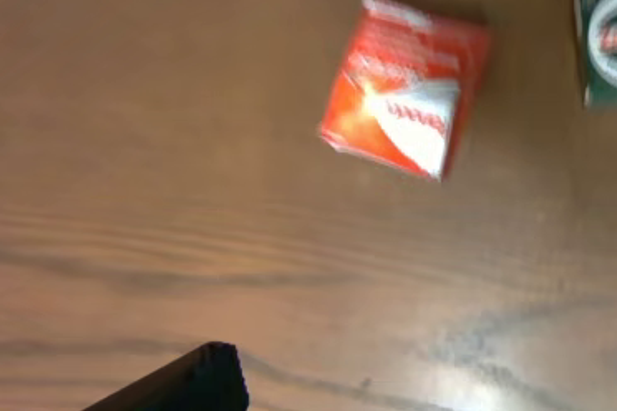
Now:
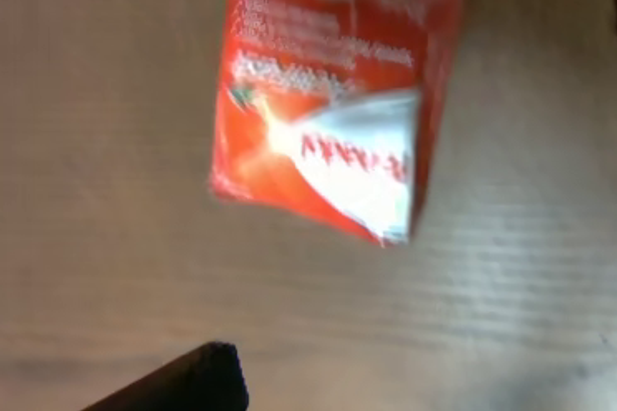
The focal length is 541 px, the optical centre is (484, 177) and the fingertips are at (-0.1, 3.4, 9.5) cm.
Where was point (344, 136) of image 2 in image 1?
[412, 104]
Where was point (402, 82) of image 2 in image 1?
[451, 75]
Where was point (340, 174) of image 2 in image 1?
[405, 128]
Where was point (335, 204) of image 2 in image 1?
[399, 147]
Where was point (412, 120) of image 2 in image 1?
[453, 99]
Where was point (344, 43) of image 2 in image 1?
[420, 52]
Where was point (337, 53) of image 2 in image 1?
[416, 57]
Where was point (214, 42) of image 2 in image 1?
[339, 50]
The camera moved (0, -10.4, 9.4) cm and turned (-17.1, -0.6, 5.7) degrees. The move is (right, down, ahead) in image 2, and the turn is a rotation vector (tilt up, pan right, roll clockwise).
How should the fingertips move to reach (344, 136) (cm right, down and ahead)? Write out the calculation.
Same point in image 1: (412, 104)
Lens distortion: small
Without the rotation = (412, 104) rotated by (17.1, 0.6, -5.7) degrees = (396, -64)
Disparity in y = -64 - 136 = -200 px
Pixels from centre = -64 - 177 = -241 px
Depth = (focal length * move down - pixels from centre * move ahead) / disparity = (541 * (-10.4) - (-241) * 9.4) / (-200) = (-5626.4 - (-2265.4)) / (-200) = -3361 / (-200) = 16.8 cm
Right of the camera = (x - centre x) * depth / focal length = (344 - 484) * 16.8 / 541 = -4.3 cm
Down from the camera = (y - centre y) * depth / focal length = (136 - 177) * 16.8 / 541 = -1.3 cm
From the fingertips = (right, down, depth) - fingertips = (-4.3, -1.3, 16.8) - (-0.1, 3.4, 9.5) = (-4.2, -4.7, 7.3) cm
Would closing now pinch that exact spot? no
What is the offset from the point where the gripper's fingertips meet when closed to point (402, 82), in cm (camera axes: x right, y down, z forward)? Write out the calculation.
Same point in image 1: (451, 75)
Lens distortion: small
Without the rotation = (451, 75) rotated by (17.1, 0.6, -5.7) degrees = (434, -103)
Disparity in y = -103 - 82 = -185 px
Pixels from centre = -103 - 177 = -280 px
Depth = (focal length * move down - pixels from centre * move ahead) / disparity = (541 * (-10.4) - (-280) * 9.4) / (-185) = (-5626.4 - (-2632)) / (-185) = -2994.4 / (-185) = 16.2 cm
Right of the camera = (x - centre x) * depth / focal length = (402 - 484) * 16.2 / 541 = -2.5 cm
Down from the camera = (y - centre y) * depth / focal length = (82 - 177) * 16.2 / 541 = -2.8 cm
From the fingertips = (right, down, depth) - fingertips = (-2.5, -2.8, 16.2) - (-0.1, 3.4, 9.5) = (-2.4, -6.2, 6.7) cm
Would closing now pinch that exact spot? no
